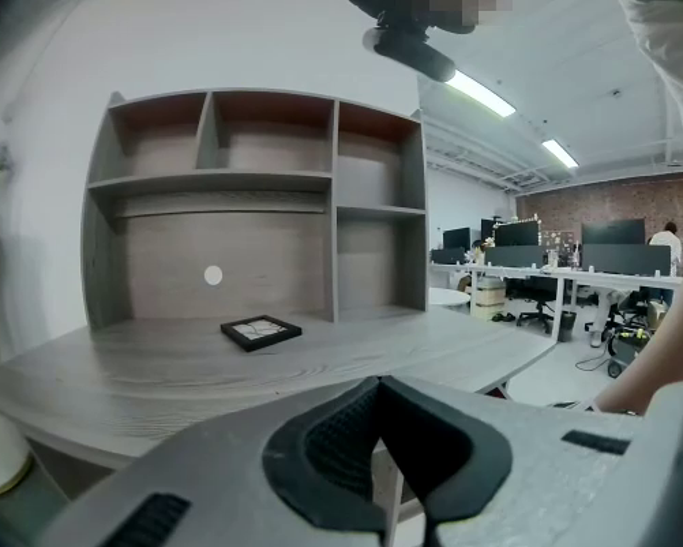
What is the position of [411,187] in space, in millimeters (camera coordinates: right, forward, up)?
(208, 579, 267)

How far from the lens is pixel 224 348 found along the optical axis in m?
0.342

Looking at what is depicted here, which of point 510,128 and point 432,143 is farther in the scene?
point 432,143

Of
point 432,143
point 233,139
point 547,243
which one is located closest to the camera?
point 233,139

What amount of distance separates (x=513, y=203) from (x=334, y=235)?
6668mm

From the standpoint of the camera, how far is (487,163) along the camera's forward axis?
3.484 metres

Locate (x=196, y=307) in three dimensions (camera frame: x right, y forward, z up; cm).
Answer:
(-40.1, 52.1, -9.1)

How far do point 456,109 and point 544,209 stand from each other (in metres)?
4.145

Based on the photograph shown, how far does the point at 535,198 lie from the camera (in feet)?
13.026

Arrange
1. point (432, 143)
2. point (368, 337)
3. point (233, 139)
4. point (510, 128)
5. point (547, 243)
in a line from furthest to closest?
point (432, 143) > point (510, 128) > point (547, 243) > point (233, 139) > point (368, 337)

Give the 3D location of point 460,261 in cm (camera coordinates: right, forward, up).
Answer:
(194.0, 302.2, 20.9)

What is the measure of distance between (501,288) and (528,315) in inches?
23.16

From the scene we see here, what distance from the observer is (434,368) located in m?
0.241

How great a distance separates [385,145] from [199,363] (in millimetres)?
752

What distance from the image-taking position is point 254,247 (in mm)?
551

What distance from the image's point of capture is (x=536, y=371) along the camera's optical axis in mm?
1151

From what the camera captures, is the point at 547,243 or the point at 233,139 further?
the point at 547,243

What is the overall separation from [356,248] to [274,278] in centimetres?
25.3

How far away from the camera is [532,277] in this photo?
2063 mm

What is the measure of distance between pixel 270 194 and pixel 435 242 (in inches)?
166.32

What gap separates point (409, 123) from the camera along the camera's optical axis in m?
0.509

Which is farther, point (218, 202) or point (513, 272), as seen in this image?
point (513, 272)

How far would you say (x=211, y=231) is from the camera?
1.695 ft
